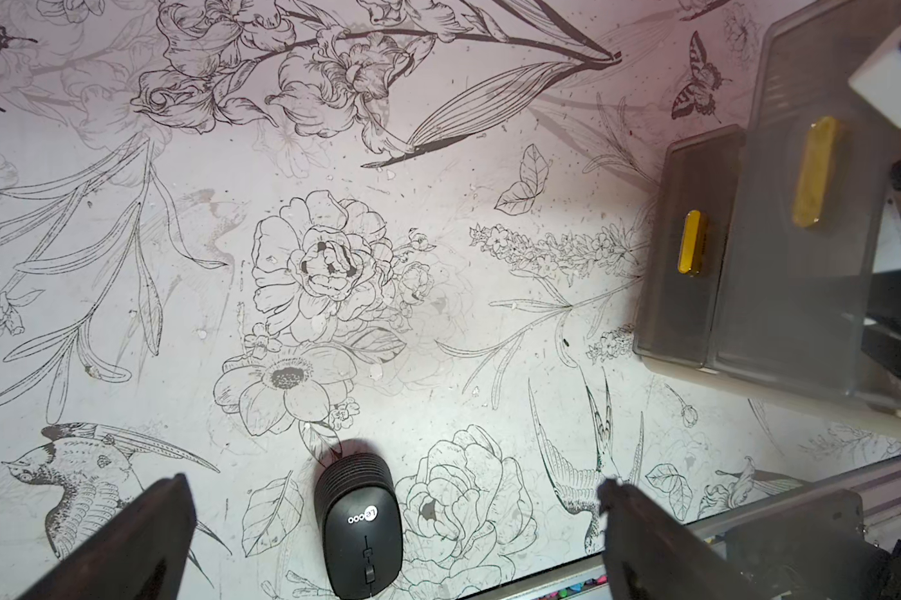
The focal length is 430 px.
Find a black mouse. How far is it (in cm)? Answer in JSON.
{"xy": [355, 498], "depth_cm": 29.8}
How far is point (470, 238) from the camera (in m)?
0.360
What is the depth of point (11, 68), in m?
0.267
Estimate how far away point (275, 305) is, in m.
0.312
